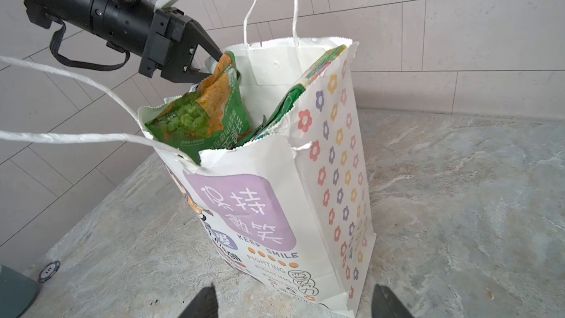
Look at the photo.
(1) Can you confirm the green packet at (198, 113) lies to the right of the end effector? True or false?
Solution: False
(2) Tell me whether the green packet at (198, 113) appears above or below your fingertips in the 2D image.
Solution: In the 2D image, the green packet at (198, 113) is above the fingertips.
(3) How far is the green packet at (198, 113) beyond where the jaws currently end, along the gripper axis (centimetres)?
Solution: Around 18.5 centimeters to go.
